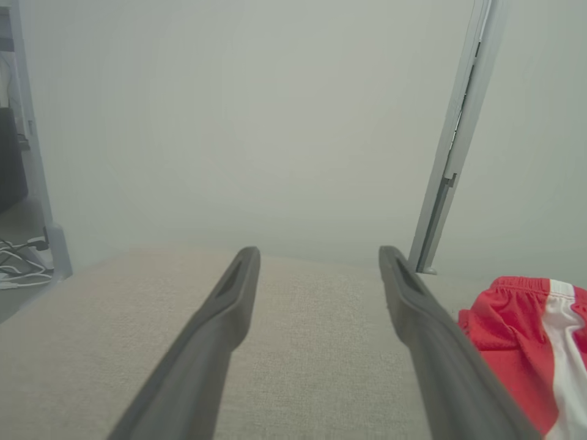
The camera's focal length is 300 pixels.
- Is the distance from the camera to point column 96, row 40 greater than the distance to the garment located at column 551, row 349?
- yes
- From the camera, how far is point column 47, row 304?
- It's roughly 0.352 m from the lens.
- Would you say point column 268, row 127 lies more than 0.53 m from where the camera is?
- yes
- Who's closer to the camera, point column 260, row 156 or point column 315, row 327?
- Point column 315, row 327, it seems.
- How much distance separates the camera from point column 300, row 308?
- Approximately 0.352 m.
- Could you estimate how far point column 177, row 368 is from the camera?
- 0.064 m or so.
